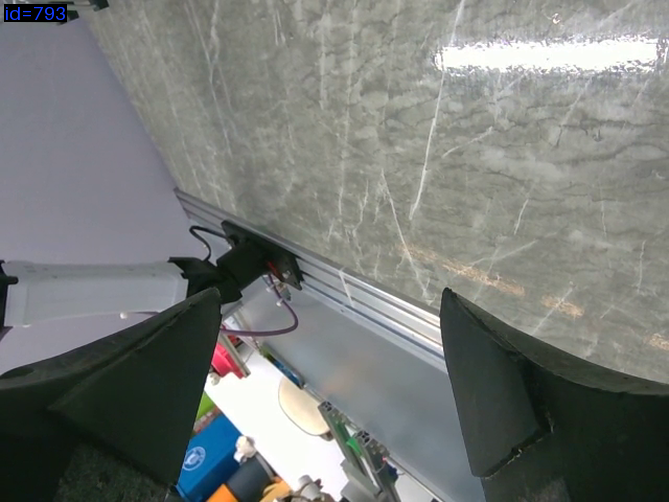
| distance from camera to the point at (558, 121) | 21.2 cm. |
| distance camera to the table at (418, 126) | 28.2 cm. |
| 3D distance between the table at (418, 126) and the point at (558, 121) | 9.4 cm. |
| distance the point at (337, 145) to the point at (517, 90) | 17.3 cm. |
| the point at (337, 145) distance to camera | 36.0 cm. |
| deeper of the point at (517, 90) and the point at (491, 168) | The point at (491, 168). |
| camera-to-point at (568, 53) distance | 19.1 cm. |
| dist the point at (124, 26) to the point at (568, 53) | 56.0 cm. |
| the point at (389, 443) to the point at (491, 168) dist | 69.1 cm. |
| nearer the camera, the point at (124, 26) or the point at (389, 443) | The point at (124, 26). |
